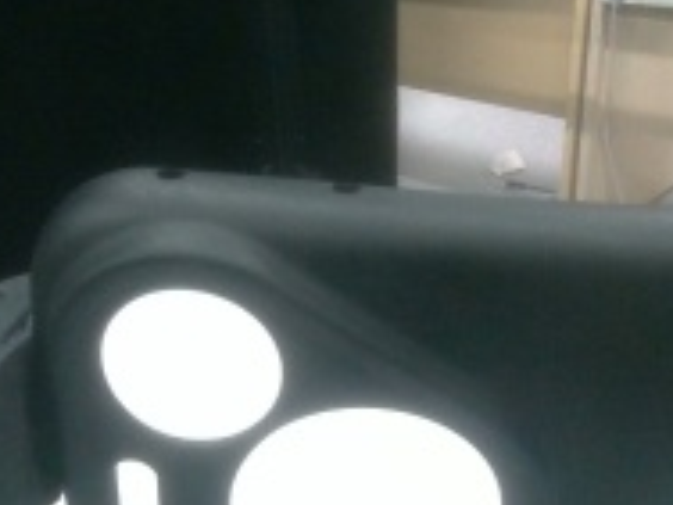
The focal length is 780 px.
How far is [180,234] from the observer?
0.076 m

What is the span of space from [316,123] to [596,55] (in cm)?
60.4

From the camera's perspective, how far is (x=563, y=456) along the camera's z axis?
3.29 inches

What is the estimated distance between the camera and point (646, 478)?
8.5cm

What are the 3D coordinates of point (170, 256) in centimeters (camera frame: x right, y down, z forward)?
(-1.6, 0.0, 7.5)

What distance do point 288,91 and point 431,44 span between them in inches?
20.76

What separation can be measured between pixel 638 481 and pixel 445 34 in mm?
1899

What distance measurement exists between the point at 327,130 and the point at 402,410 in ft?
5.027

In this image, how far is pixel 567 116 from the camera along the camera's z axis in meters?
1.724

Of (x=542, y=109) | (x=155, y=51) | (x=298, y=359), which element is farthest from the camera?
(x=542, y=109)

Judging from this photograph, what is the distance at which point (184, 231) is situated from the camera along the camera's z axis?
0.250 ft

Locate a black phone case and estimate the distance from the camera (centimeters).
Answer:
(420, 431), 8.0 centimeters

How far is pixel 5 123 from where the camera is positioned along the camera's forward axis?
1.172m

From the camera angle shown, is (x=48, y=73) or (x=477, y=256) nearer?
(x=477, y=256)

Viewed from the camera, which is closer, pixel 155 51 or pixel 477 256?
pixel 477 256

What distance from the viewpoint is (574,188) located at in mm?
1801

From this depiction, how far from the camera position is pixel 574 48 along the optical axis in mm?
1655

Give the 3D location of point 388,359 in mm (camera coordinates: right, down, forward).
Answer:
(5, 11, 79)
